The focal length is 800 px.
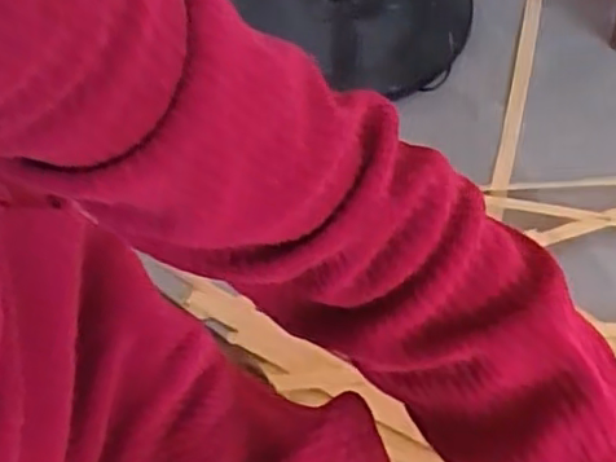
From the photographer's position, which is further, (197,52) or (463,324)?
(463,324)

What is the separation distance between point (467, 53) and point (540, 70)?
119mm

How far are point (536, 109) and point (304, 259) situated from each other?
0.902m

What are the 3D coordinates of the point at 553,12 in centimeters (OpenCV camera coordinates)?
(36.3, -32.3, 112.9)

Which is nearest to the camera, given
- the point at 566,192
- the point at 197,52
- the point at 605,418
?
the point at 197,52

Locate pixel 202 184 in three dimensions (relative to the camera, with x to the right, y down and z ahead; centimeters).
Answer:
(-3.6, -1.7, 28.0)

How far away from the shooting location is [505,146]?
105.9 centimetres

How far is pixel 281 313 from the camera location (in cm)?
36.8

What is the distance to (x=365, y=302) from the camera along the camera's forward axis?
13.36 inches

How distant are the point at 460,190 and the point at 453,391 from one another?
8.4 cm

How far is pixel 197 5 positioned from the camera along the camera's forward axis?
252mm

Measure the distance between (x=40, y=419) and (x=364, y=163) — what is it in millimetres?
162

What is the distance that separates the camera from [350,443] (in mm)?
384

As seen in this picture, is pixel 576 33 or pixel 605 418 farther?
pixel 576 33

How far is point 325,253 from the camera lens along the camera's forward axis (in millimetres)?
313

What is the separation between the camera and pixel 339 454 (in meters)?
0.376

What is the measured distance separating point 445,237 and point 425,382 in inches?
2.58

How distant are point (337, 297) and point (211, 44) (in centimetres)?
13.4

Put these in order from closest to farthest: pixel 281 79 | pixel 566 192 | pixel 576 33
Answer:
pixel 281 79, pixel 566 192, pixel 576 33

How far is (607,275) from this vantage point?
859mm

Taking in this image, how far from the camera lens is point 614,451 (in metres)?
0.304

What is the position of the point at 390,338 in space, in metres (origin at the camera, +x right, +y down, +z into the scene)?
(0.034, 0.043, 0.330)

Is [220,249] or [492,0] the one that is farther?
[492,0]
